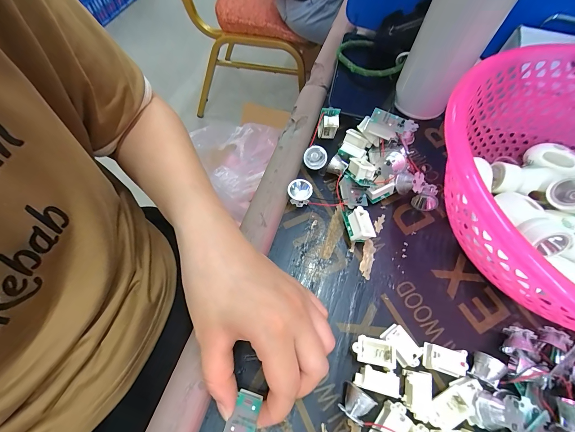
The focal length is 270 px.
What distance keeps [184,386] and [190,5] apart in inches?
41.98

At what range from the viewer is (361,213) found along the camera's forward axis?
0.25 m

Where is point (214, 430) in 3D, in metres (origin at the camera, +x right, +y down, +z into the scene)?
(-0.049, 0.146, 0.185)

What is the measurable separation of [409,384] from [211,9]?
196.5 cm

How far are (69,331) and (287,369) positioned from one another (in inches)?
7.87

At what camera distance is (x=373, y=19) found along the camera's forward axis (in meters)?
0.45

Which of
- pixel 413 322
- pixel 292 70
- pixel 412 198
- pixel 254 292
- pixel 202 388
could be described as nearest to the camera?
pixel 254 292

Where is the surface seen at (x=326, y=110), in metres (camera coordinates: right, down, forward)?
(0.040, -0.108, 0.279)

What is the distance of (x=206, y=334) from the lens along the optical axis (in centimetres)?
17.1

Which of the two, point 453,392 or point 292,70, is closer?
point 453,392

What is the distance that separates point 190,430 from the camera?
0.18 metres

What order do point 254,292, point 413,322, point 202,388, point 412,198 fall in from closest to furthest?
point 254,292, point 202,388, point 413,322, point 412,198

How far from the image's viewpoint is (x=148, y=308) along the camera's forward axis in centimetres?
27.3

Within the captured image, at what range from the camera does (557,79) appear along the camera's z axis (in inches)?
9.79

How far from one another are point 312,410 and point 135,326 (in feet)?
0.60

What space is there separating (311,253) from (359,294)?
0.05 metres

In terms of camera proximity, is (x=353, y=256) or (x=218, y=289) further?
(x=353, y=256)

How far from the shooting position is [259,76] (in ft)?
4.46

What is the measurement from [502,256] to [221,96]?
1409 millimetres

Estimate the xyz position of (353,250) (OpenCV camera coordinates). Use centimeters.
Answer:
(6.0, 3.2, 24.8)

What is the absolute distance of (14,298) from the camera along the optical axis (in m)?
0.18

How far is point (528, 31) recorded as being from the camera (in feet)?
0.97

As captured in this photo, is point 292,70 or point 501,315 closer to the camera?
point 501,315
